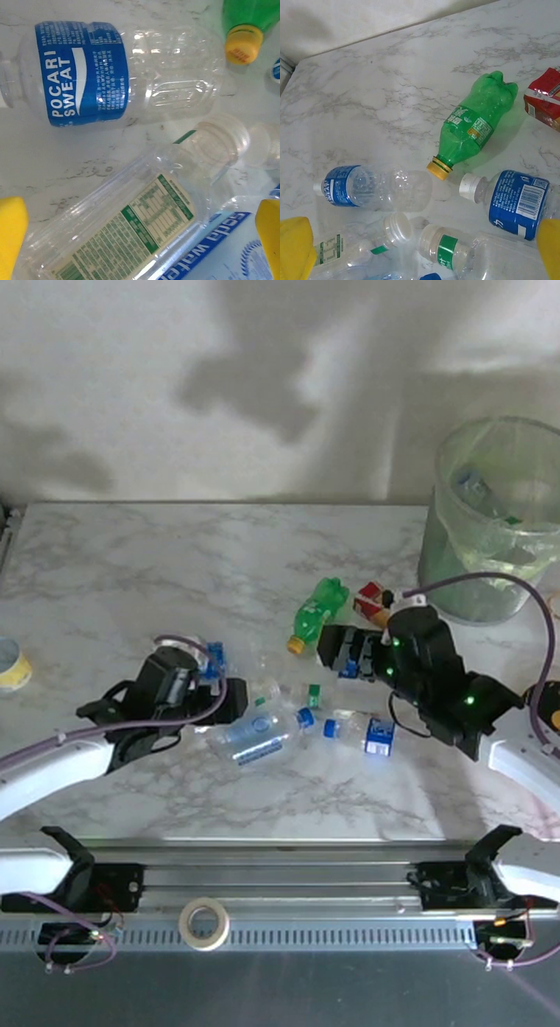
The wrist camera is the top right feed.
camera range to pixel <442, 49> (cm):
46.2
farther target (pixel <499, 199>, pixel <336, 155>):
pixel <336, 155>
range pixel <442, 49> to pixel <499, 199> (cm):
34.0
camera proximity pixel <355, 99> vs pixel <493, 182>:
pixel <493, 182>
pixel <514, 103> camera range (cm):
33.4
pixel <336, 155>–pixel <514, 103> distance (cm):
33.7
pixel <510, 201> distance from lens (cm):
21.8
